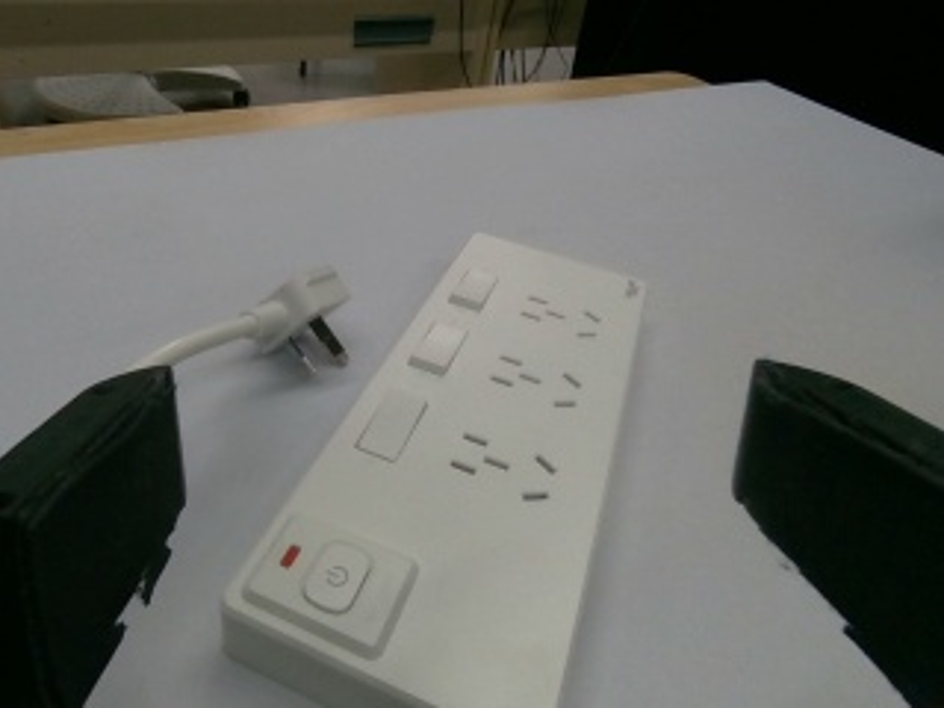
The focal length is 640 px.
Prompt: how long the round power button in real life
I need it in inches. Digits only.
Response: 0.7

Prompt: The round power button: how wide? I need it in inches. Digits only.
Response: 0.5

Prompt: What's the camera's distance to the white moulded plug? I need it in inches. Digits only.
Response: 9.4

Prompt: When you look at this photo, can you tell me which of the two, the long white plastic power strip or the round power button, is positioned farther away from the camera that took it?
Response: long white plastic power strip

